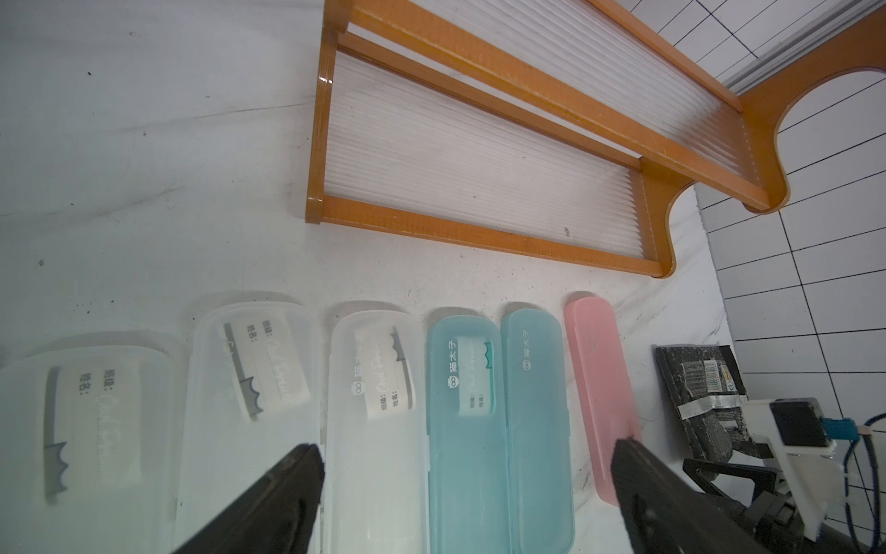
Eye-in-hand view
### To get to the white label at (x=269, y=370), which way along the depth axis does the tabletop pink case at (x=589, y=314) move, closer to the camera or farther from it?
closer

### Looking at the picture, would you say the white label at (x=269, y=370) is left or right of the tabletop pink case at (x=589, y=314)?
left

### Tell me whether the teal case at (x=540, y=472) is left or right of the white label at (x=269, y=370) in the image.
right

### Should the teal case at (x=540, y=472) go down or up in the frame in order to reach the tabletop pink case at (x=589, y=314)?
up

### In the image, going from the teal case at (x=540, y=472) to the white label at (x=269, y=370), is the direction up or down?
up

